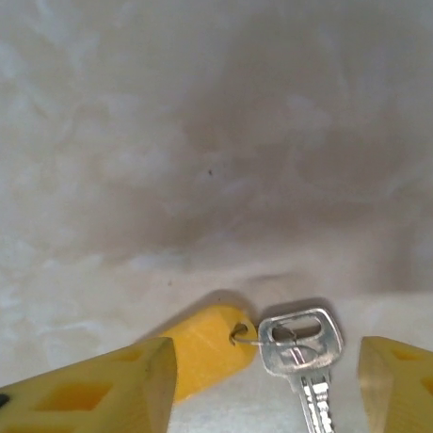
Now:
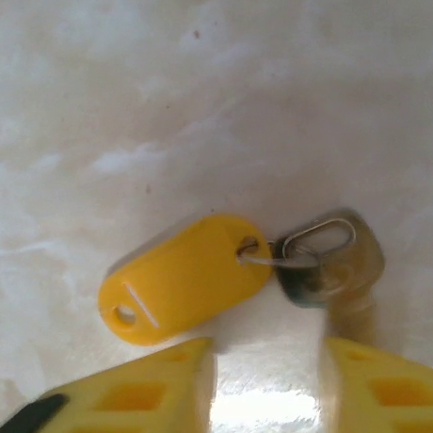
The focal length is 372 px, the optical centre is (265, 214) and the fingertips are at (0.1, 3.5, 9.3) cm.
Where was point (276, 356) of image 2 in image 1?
[268, 418]
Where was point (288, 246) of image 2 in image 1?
[271, 329]
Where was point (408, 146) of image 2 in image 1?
[366, 254]
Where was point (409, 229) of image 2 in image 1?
[370, 316]
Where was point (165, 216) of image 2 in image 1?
[181, 303]
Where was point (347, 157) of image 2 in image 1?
[319, 263]
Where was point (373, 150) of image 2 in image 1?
[339, 257]
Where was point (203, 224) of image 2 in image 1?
[207, 311]
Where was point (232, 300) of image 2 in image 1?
[227, 372]
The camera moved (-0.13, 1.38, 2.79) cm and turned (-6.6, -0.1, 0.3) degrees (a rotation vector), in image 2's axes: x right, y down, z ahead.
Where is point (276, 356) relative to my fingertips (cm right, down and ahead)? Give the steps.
Match in image 1: (268, 418)
Lens distortion: small
Without the rotation = (268, 418) rotated by (6.6, 0.1, -0.3) degrees = (269, 365)
Shift in y = 365 - 356 = 9 px, too small to triangulate
Depth by eye ≈ 9.6 cm
Right of the camera = (x - centre x) × depth / focal length = (276 - 265) × 9.6 / 372 = 0.3 cm
Down from the camera = (y - centre y) × depth / focal length = (356 - 214) × 9.6 / 372 = 3.7 cm
From the fingertips = (right, down, depth) - fingertips = (0.3, 3.7, 9.6) - (0.1, 3.5, 9.3) = (0.2, 0.2, 0.3) cm
Between the fingers? yes
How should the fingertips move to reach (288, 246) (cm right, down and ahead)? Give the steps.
Match in image 1: (271, 329)
Lens distortion: small
Without the rotation = (271, 329) rotated by (6.6, 0.1, -0.3) degrees = (272, 283)
Shift in y = 283 - 246 = 37 px
Pixels from centre = 283 - 214 = 69 px
Depth = (focal length × move down - pixels from centre × move ahead) / shift = (372 × 1.38 - 69 × 2.79) / 37 = (513.36 - 192.51) / 37 = 320.85 / 37 = 8.7 cm
Right of the camera = (x - centre x) × depth / focal length = (288 - 265) × 8.7 / 372 = 0.5 cm
Down from the camera = (y - centre y) × depth / focal length = (246 - 214) × 8.7 / 372 = 0.7 cm
From the fingertips = (right, down, depth) - fingertips = (0.5, 0.7, 8.7) - (0.1, 3.5, 9.3) = (0.4, -2.8, -0.6) cm
Between the fingers? no
